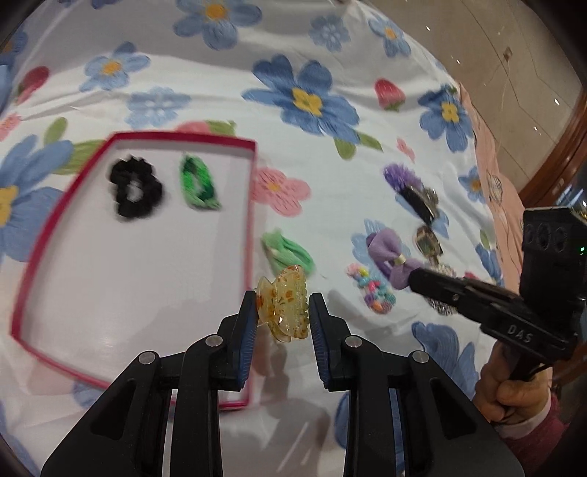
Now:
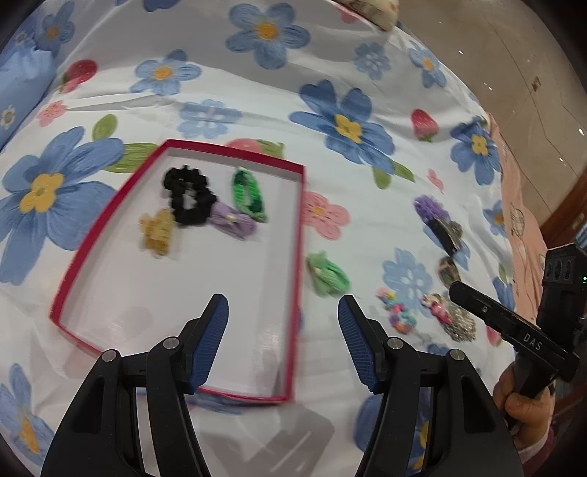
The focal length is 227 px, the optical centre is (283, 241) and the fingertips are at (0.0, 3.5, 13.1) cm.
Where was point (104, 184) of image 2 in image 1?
[53, 188]
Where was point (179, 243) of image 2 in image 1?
[126, 238]
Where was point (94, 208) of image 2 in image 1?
[45, 214]
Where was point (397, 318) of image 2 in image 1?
[373, 296]
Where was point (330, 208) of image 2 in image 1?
[287, 182]
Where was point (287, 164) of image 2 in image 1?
[237, 142]
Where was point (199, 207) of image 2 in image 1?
[145, 197]
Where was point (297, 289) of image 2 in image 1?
[249, 273]
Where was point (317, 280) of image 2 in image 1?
[274, 263]
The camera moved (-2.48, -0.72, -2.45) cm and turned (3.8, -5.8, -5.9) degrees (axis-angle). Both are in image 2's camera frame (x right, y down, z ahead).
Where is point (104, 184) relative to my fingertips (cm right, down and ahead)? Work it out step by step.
Same point in image 1: (53, 188)
Lens distortion: too large to triangulate
Estimated depth ≈ 21.5 cm
Right of the camera ≈ -22.7 cm
Down from the camera ≈ -7.3 cm
From the fingertips = (right, down, depth) - fingertips = (-22.7, -7.3, 21.5) - (0.0, 3.5, 13.1) = (-22.7, -10.8, 8.4) cm
Would the fingertips close on that exact spot? no
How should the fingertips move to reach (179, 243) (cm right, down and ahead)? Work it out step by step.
Same point in image 1: (126, 238)
Lens distortion: too large to triangulate
Estimated depth ≈ 21.7 cm
Right of the camera ≈ -10.7 cm
Down from the camera ≈ 0.2 cm
From the fingertips = (right, down, depth) - fingertips = (-10.7, 0.2, 21.7) - (0.0, 3.5, 13.1) = (-10.7, -3.3, 8.6) cm
Would the fingertips close on that exact spot? no
